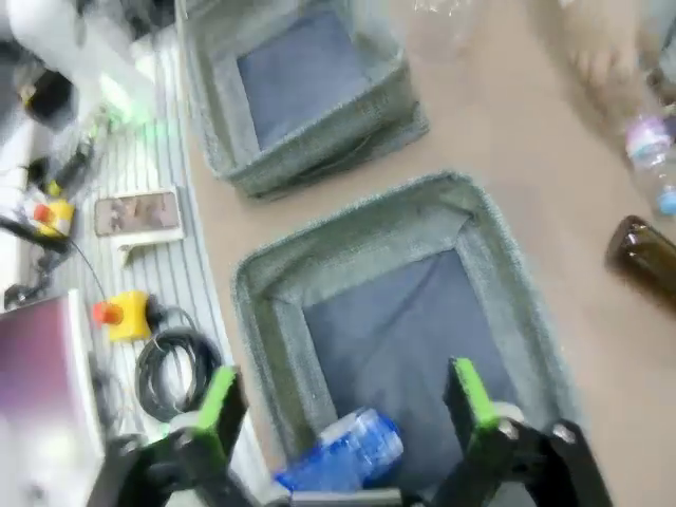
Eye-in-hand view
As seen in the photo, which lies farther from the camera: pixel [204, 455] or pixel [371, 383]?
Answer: pixel [371, 383]
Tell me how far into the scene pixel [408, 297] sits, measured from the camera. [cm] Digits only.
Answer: 34.8
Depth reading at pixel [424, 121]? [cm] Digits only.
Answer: 38.5
